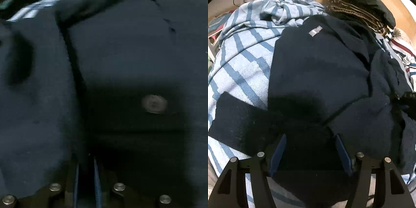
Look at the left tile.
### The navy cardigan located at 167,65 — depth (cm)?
The depth is 14.3 cm.

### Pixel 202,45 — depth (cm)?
The depth is 14.0 cm.

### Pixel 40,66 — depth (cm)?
The depth is 16.4 cm.

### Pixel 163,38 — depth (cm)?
The depth is 15.4 cm.

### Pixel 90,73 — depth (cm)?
The depth is 15.6 cm.

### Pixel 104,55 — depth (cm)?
The depth is 15.8 cm.

